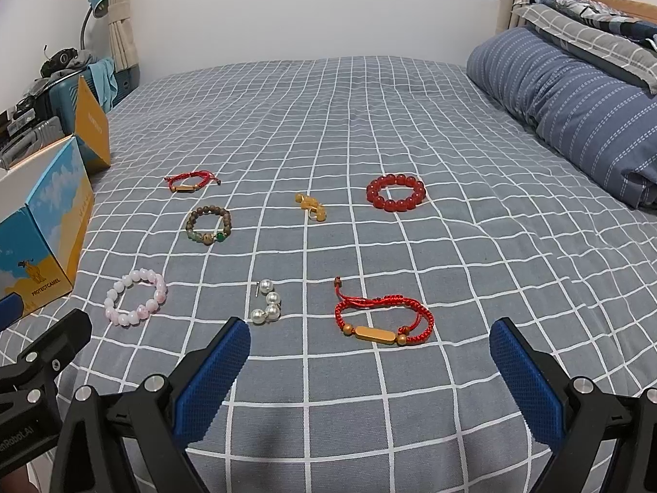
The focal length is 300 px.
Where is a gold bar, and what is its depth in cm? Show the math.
Position in the image: (364, 333)
Endpoints: (354, 331), (395, 339)
Apparent size = sqrt((395 - 354)**2 + (339 - 331)**2) = 42 px
Physical size ~ 3.0 cm
Depth = focal length * physical size / apparent size = 300 * 3.0 / 42 = 21.4 cm
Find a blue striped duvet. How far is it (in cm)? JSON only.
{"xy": [597, 134], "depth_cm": 39.9}
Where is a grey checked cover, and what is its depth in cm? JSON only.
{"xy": [339, 444], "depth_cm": 14.5}
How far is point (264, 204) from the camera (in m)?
0.33
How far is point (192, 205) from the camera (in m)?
0.32
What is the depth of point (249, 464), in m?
0.13
